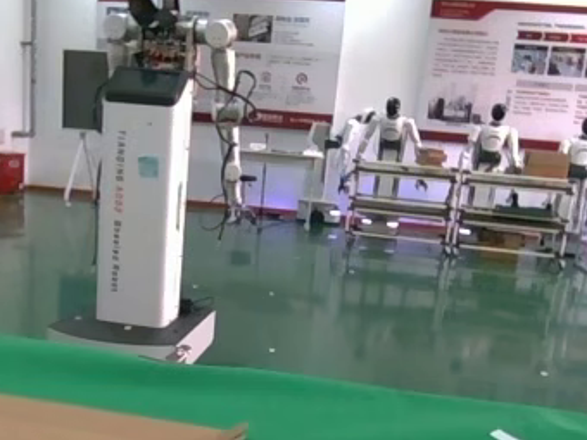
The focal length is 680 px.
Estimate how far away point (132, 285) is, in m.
2.626
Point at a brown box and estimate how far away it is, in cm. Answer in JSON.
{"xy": [542, 164], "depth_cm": 577.7}
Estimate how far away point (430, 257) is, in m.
5.659
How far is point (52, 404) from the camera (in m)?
0.688
